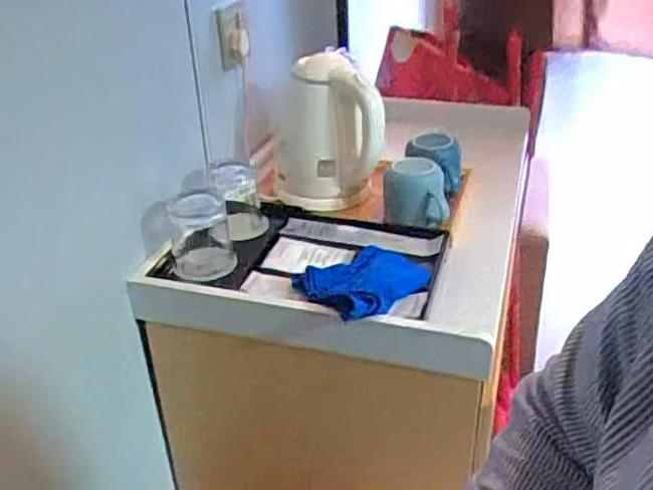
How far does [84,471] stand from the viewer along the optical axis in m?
0.854

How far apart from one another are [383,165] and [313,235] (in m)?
0.169

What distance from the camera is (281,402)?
77.7 cm

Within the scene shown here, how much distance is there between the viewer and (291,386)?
759 mm

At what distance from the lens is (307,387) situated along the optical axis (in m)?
0.755

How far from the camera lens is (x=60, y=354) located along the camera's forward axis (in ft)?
2.620

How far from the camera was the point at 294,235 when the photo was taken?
0.837 metres

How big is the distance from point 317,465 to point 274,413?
8.8 centimetres

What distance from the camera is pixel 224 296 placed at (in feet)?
2.346

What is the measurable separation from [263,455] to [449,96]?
0.670 m

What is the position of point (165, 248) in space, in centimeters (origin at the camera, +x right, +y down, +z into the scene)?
(-18.4, 0.4, 78.3)

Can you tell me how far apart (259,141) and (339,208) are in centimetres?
14.5

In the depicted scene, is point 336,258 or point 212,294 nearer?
point 212,294

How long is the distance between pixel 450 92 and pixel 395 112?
170 millimetres

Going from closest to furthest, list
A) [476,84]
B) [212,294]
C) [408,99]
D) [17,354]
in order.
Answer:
[212,294], [17,354], [408,99], [476,84]

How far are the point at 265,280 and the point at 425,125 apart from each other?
16.29 inches

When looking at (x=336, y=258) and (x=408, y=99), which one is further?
(x=408, y=99)

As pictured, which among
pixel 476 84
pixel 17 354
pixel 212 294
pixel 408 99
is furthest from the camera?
pixel 476 84

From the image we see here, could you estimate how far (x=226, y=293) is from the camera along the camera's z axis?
71.5 centimetres

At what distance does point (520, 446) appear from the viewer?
1.260 feet

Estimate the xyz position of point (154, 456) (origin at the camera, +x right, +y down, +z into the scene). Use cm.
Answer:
(-21.8, 26.8, 86.8)

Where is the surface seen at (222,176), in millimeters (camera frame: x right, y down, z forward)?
(-123, -82, 812)
